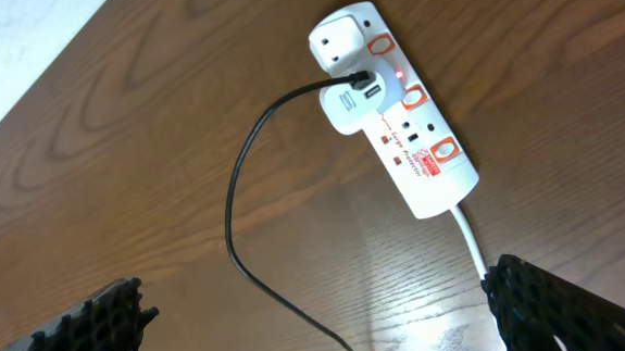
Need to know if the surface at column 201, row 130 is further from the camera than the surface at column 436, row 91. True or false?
True.
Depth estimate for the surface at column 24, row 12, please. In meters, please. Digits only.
0.401
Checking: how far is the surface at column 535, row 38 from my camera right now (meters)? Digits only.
0.296
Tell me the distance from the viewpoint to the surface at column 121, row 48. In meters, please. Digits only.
0.443
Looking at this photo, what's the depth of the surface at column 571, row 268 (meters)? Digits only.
0.314
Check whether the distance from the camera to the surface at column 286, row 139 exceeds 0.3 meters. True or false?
True.
